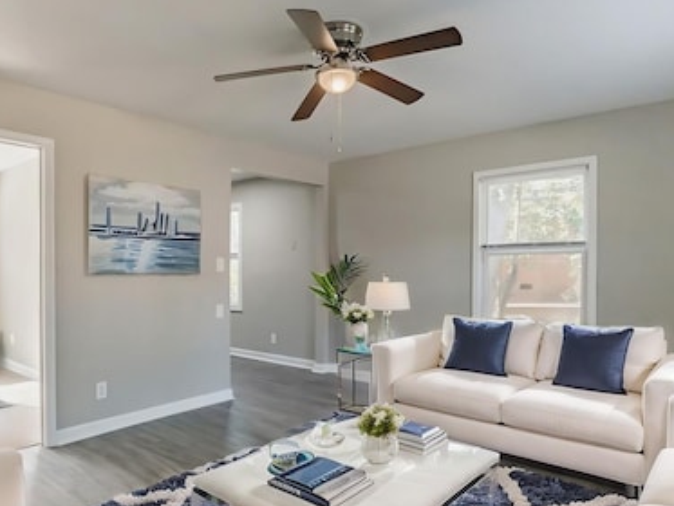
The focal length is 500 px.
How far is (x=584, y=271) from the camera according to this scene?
4395 millimetres

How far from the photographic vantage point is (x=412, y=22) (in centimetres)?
260

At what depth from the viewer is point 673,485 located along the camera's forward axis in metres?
1.99

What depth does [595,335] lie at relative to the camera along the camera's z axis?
343 cm

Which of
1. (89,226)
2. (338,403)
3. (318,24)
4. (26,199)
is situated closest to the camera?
(318,24)

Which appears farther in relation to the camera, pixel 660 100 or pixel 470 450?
pixel 660 100

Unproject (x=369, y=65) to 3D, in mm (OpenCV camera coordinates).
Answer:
(179, -1088, 2978)

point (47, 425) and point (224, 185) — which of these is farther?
point (224, 185)

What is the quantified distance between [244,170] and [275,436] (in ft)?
8.39

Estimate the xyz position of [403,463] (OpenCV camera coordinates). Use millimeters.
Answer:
(283, 915, 2190)

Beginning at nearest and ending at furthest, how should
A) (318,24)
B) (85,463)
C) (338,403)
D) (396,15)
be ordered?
(318,24) < (396,15) < (85,463) < (338,403)

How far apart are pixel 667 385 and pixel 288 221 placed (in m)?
4.61

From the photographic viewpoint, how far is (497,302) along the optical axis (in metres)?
4.84

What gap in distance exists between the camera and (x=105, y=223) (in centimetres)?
376

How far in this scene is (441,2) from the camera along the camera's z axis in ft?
7.95

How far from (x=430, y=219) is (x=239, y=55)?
2857 mm

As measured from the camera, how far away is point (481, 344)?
12.5 ft

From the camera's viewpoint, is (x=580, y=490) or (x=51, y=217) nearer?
(x=580, y=490)

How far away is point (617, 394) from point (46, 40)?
3.94 meters

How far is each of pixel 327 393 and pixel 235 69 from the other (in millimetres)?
3295

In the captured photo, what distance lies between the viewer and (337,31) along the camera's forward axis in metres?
2.55

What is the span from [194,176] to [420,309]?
2.60m

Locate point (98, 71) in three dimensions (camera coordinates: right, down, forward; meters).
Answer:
(-1.52, -1.15, 3.11)
